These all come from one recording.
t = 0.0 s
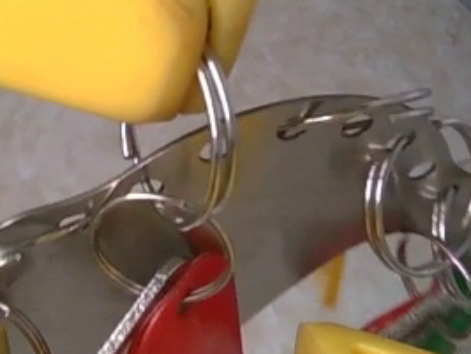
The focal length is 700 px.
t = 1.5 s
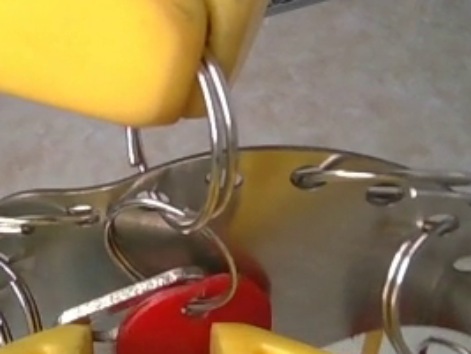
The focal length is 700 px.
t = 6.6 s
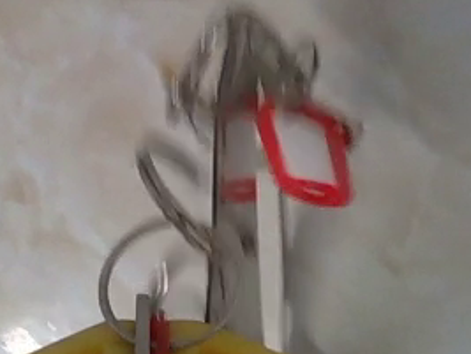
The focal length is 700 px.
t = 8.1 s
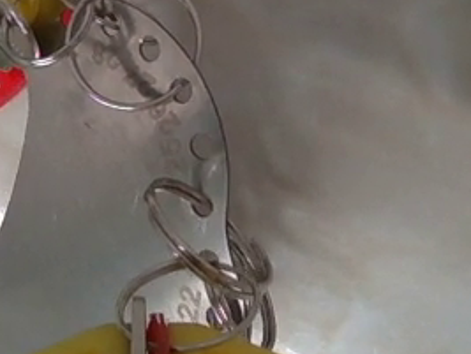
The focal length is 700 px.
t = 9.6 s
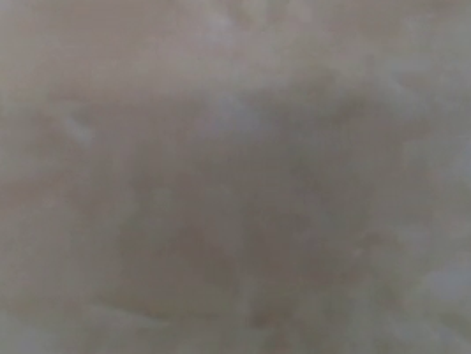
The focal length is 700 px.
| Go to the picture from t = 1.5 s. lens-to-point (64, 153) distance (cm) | 68.6 |
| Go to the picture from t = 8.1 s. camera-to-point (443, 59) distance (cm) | 13.7 |
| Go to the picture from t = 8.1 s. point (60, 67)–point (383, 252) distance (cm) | 7.6 |
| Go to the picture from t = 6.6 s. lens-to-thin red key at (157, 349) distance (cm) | 8.2 |
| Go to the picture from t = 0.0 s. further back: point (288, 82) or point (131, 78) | point (288, 82) |
